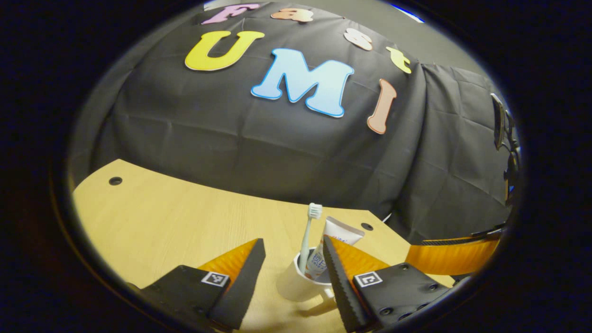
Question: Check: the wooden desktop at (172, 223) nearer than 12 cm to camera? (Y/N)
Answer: N

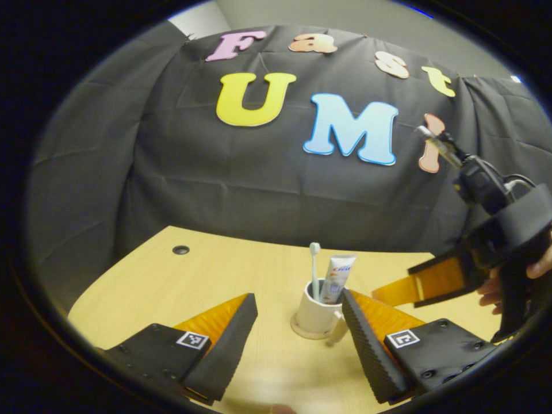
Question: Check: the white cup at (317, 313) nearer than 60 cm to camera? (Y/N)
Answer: Y

